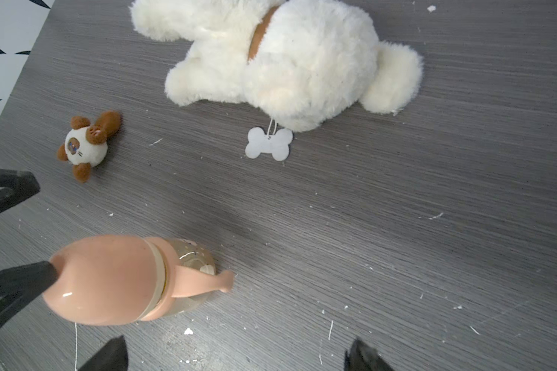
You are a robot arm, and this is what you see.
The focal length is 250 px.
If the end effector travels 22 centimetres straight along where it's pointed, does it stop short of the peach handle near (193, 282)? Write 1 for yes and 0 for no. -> 0
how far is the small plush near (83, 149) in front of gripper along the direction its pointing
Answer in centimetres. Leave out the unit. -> 30
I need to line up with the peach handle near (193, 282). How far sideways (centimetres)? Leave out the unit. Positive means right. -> -4
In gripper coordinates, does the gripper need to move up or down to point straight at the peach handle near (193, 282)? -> down
